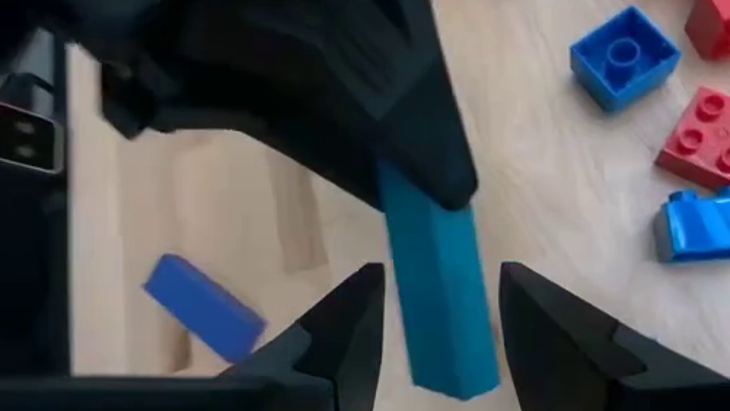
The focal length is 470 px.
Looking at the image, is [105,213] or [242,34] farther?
[105,213]

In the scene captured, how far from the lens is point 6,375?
32.5cm

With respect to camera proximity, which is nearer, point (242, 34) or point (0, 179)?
point (242, 34)

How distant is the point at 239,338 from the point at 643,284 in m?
0.192

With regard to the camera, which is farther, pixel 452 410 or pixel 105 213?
pixel 105 213

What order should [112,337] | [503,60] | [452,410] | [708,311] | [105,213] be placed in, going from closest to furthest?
[708,311] < [452,410] < [503,60] < [112,337] < [105,213]

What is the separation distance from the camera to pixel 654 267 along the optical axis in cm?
19.0

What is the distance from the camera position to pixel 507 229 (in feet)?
0.716

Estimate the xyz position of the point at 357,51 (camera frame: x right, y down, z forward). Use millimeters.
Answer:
(-1, -33, 102)

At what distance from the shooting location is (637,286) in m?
0.191

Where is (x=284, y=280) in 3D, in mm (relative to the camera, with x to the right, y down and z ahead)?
(-43, 40, 259)

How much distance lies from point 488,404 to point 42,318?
0.962 ft

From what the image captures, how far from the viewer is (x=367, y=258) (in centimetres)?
24.3

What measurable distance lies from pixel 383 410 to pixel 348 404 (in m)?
0.168

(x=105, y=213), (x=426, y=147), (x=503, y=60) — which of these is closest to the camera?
(x=426, y=147)

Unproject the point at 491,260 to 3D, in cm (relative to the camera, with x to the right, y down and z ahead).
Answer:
(6.0, 2.6, 21.8)

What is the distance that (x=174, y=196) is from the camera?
12.02 inches

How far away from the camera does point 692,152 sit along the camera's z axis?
17.6 cm

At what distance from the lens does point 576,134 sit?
0.707 ft

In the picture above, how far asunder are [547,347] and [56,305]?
34.3 centimetres

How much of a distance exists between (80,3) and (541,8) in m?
0.214

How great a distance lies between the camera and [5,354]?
33.0 centimetres

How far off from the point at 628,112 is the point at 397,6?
6.05 inches
